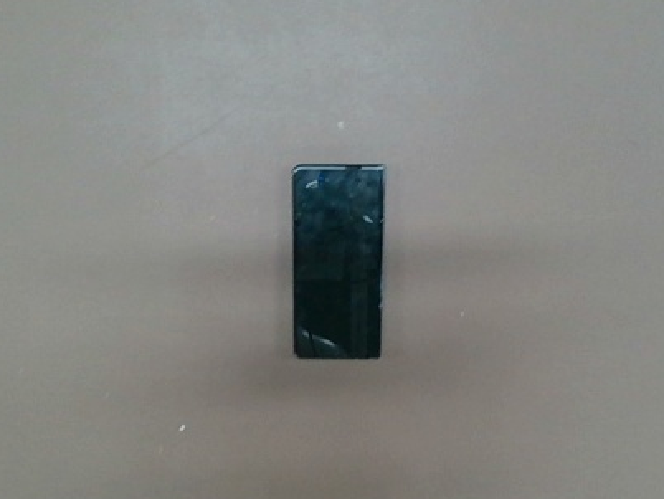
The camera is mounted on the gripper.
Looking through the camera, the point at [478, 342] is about 54 cm away.
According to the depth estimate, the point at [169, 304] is 52 cm from the camera.
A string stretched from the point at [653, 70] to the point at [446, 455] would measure 35 cm.
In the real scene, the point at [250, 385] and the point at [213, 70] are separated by 25 cm, point to point.
